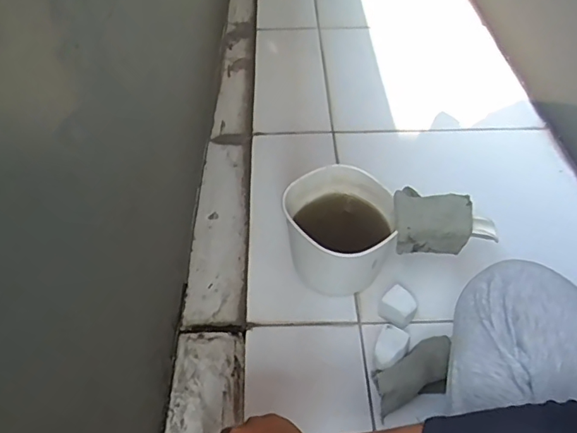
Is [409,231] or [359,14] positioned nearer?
[409,231]

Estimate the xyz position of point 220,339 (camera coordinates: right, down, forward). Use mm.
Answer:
(-89, 161, 659)

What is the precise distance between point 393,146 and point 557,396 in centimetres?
55.5

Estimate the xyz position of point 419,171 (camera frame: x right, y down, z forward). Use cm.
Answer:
(23.4, -8.0, 89.4)

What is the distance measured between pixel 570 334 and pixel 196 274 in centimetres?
47.3

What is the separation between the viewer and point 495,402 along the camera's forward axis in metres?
0.447

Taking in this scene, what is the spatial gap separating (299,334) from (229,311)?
0.105 meters

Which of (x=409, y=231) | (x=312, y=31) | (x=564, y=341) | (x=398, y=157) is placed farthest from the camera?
(x=312, y=31)

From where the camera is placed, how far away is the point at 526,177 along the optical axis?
2.883ft

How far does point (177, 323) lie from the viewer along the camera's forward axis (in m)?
0.676

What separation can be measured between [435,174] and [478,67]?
1.758 feet

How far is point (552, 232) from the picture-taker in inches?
32.00

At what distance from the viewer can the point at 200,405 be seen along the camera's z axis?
1.982 feet

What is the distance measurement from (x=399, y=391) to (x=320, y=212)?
28.0 cm

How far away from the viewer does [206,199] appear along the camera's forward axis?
0.825 meters

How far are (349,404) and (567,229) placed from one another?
0.478 m

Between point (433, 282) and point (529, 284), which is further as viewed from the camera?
point (433, 282)

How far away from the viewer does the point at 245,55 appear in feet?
3.670

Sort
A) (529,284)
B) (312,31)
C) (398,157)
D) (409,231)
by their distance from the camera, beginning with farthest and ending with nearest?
(312,31), (398,157), (409,231), (529,284)

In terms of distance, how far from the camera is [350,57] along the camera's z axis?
1.039 m

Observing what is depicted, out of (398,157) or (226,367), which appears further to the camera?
(398,157)

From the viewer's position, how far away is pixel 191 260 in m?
0.743

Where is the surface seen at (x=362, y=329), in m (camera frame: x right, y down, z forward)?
(0.096, 0.147, 0.656)
